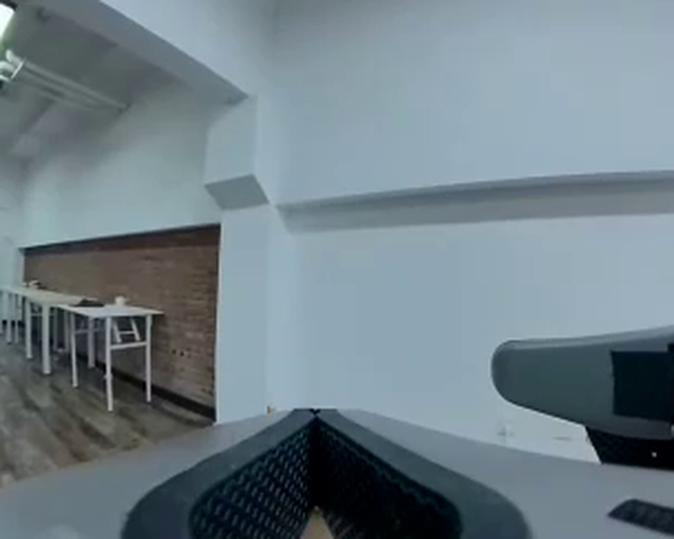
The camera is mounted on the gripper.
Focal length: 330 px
Give me the direct distance from the point at (175, 239) to the point at (239, 89). Measure in m. Leave out the unit. 1.35
Distance of the point at (175, 239) from the lens (m)? Leave out the unit. 2.49
Given the point at (177, 350) and the point at (418, 374), return the one farther from the camera. point at (177, 350)
Please give distance of the point at (80, 45) from the point at (177, 27). Measure in m. Leave out the unit. 2.04
What's the as-the-crow-flies distance from the point at (418, 374) to the point at (177, 350) (m)? Leave out the unit. 1.82
